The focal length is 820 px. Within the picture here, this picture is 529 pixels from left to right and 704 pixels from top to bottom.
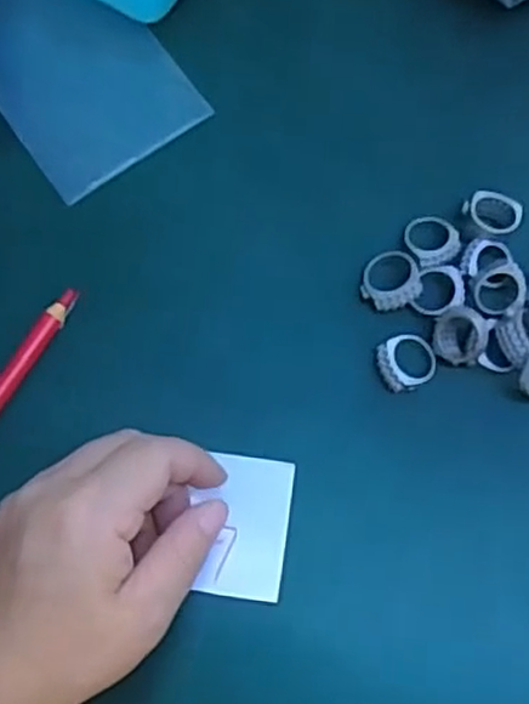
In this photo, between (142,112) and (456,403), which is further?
(142,112)

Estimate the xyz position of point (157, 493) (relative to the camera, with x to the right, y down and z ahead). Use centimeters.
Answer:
(-3.8, 5.0, 28.4)

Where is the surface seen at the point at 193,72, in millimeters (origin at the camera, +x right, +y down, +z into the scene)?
(-33, -128, 388)

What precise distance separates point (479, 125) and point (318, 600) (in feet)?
0.74

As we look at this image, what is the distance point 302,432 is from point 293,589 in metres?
0.06

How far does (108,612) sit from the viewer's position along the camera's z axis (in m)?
0.27

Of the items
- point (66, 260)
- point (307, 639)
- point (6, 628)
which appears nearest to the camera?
point (6, 628)

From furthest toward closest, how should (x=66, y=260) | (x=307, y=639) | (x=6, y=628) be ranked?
1. (x=66, y=260)
2. (x=307, y=639)
3. (x=6, y=628)

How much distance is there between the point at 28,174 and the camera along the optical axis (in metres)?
0.37

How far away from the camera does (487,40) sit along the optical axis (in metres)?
0.40

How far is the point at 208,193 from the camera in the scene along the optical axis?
37.3 centimetres

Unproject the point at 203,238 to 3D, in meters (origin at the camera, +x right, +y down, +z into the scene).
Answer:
(-0.028, -0.050, 0.368)

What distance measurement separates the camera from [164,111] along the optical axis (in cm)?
38.1

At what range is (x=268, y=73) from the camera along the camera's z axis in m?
0.39

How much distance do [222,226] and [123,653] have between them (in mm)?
189

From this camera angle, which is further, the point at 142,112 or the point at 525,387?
the point at 142,112

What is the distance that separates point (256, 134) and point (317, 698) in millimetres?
246

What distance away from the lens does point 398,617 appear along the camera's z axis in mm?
326

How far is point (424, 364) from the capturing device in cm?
34.9

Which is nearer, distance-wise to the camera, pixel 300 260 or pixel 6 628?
pixel 6 628

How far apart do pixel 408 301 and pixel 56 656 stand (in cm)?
20.2

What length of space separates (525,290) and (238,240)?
4.92 inches

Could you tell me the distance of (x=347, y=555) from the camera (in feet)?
1.08
